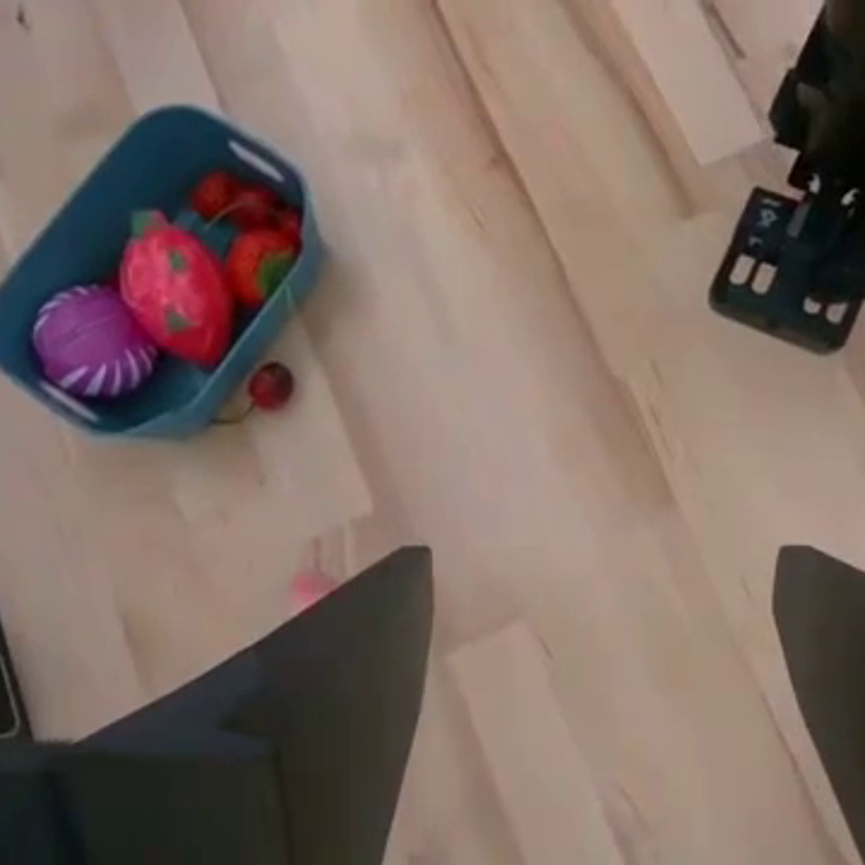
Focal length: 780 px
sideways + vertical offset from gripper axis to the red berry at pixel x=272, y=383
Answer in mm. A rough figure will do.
147 mm left and 56 mm down
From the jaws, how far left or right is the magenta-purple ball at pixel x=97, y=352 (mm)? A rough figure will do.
222 mm left
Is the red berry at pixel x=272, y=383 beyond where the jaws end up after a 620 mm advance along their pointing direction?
no
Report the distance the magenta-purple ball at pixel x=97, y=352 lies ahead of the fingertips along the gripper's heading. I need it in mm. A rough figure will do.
261 mm
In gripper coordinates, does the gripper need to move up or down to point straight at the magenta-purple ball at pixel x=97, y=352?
down
